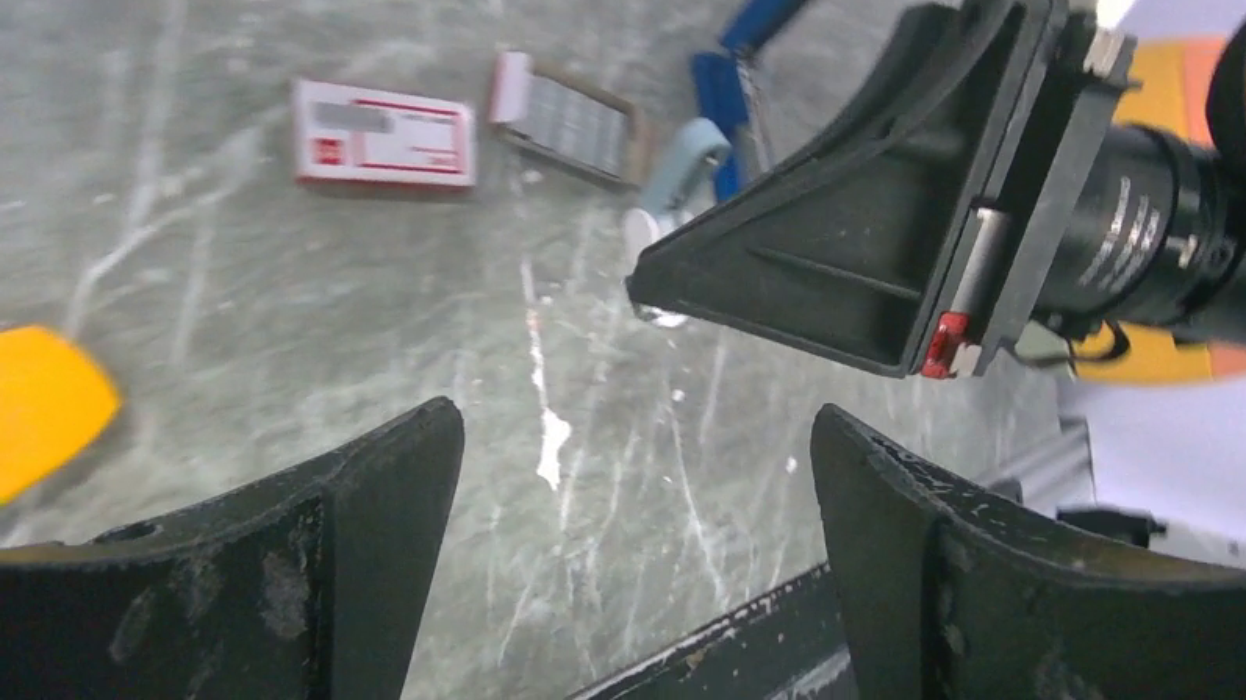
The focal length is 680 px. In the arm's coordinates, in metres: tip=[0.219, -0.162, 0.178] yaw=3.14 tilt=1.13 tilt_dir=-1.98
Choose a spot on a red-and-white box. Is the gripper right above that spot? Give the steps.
Red-and-white box: at (374, 136)
Where the gripper would land: (385, 397)
Offset right in the image: about -0.015 m
Offset up in the image: about 0.104 m
Image right, in the arm's axes = (cos(yaw), sin(yaw)) = (cos(3.14), sin(3.14)) = (-1.000, 0.002)
Image up, in the arm's axes = (-sin(yaw), cos(yaw)) = (-0.002, -1.000)
Move = offset right * image right + offset up * image up = -0.015 * (-1.000, 0.002) + 0.104 * (-0.002, -1.000) = (0.015, -0.104) m
Goal = tip + move = (0.219, -0.162) + (0.015, -0.104) = (0.234, -0.266) m
Length of the move = sqrt(0.015^2 + (-0.104)^2) = 0.105 m
Lined up (within 0.02 m)? 0.105 >= 0.02, so no
